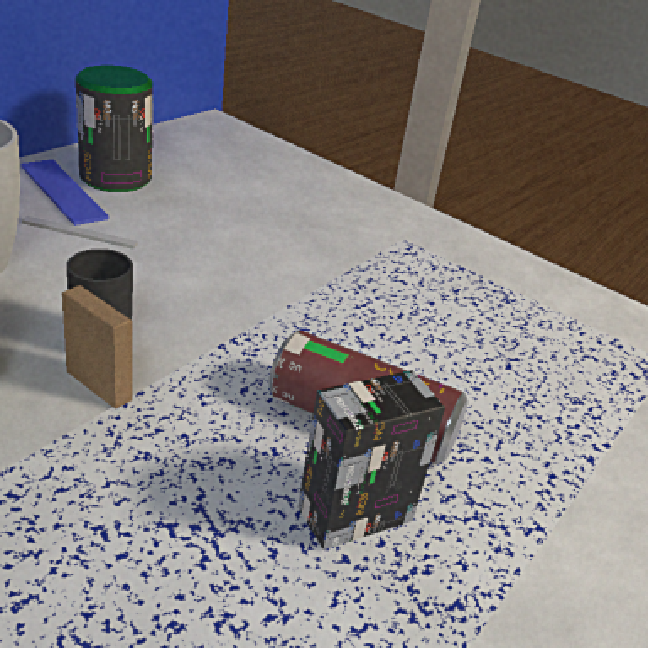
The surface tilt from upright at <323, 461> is 0°.
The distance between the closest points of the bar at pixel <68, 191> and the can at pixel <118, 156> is 0.8cm.
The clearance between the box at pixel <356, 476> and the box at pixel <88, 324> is 14.8cm.
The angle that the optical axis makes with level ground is 34°.
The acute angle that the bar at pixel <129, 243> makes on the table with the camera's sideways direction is 12°.
